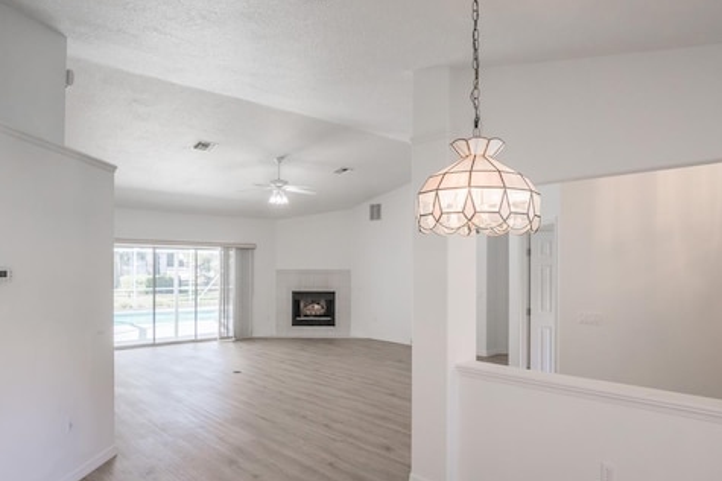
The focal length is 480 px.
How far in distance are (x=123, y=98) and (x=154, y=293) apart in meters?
6.22

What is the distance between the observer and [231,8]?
284cm

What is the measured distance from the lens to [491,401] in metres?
3.29

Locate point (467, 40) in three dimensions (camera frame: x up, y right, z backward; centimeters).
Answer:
(124, 66, -312)

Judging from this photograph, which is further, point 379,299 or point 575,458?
point 379,299

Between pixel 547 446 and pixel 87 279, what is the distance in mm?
3553

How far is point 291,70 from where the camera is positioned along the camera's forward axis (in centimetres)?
374

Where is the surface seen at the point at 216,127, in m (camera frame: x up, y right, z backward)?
(1.38, -1.77, -5.98)

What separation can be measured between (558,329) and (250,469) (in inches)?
135

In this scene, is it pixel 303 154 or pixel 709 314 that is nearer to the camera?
pixel 709 314

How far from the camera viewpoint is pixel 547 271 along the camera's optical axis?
271 inches

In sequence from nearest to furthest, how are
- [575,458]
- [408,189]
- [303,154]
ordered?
[575,458] < [303,154] < [408,189]

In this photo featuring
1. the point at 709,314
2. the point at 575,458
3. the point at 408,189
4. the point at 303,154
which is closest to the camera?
the point at 575,458

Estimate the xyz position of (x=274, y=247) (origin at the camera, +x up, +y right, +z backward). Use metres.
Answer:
(-0.18, -2.12, -11.74)

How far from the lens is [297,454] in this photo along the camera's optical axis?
410 centimetres

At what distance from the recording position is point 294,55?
3457 millimetres

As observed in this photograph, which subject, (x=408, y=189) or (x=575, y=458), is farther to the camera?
(x=408, y=189)

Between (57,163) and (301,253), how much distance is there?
27.2ft

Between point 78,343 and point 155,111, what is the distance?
9.43ft

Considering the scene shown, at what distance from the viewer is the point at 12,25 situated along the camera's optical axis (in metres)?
3.21

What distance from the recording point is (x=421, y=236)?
12.1ft

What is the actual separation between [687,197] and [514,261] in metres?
3.35

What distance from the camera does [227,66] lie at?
3.72 meters
